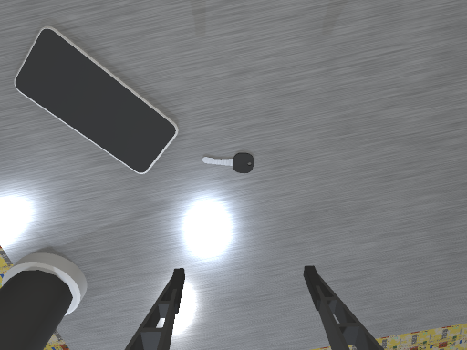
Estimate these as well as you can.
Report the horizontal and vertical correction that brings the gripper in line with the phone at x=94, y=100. 13.4 centimetres left and 9.1 centimetres up in the gripper frame.
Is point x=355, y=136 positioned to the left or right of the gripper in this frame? Hmm, right.
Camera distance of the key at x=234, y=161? 27.9 centimetres or so.
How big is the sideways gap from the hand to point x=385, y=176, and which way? It comes to 16.9 centimetres right.
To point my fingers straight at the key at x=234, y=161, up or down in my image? Up in the wrist-cam view.
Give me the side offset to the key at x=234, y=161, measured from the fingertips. About 0.2 centimetres left, I think.
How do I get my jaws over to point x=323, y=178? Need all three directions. 9.7 centimetres right, 0.5 centimetres up and 13.8 centimetres forward, relative to the hand.
